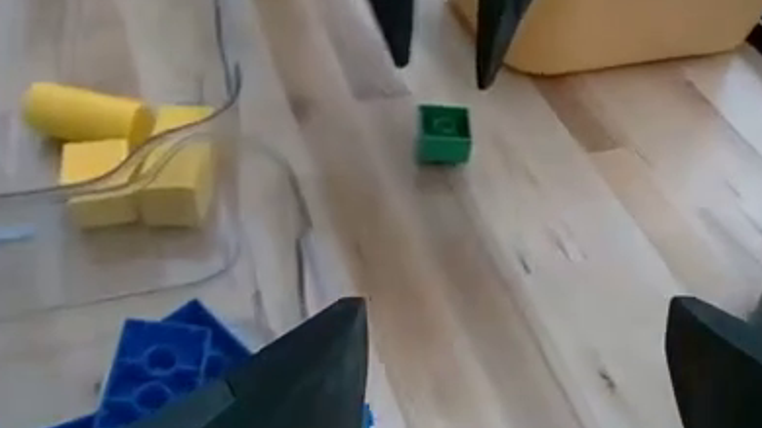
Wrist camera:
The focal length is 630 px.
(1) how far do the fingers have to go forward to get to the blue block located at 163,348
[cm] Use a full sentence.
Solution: Moving straight along its axis, the tool tip reaches the level of the blue block located at 163,348 after 11 centimetres.
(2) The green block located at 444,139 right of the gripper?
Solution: No
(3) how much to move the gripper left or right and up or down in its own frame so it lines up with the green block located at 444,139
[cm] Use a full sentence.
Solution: The in-plane displacement from the gripper axis to the green block located at 444,139 amounts to 2 centimetres left and 3 centimetres down.
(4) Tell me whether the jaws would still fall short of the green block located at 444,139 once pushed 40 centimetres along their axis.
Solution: No
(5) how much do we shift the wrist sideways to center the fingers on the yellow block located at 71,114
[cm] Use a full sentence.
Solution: The arm's lateral step to align the jaws with the yellow block located at 71,114 is 22 centimetres left.
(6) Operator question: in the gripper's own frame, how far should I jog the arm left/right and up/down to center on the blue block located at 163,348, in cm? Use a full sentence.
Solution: The in-plane displacement from the gripper axis to the blue block located at 163,348 amounts to 12 centimetres left and 7 centimetres down.
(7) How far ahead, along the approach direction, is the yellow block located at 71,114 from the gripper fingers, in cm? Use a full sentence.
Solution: The approach-axis offset between the TCP and the yellow block located at 71,114 is 24 centimetres.
